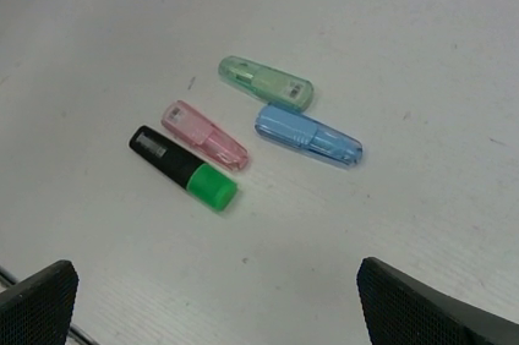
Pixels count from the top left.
teleop check: sideways distance from claw to the pink-ended highlighter (m)? 0.03 to the left
gripper pushed 0.4m where it points... still short of the pink-ended highlighter? Answer yes or no. No
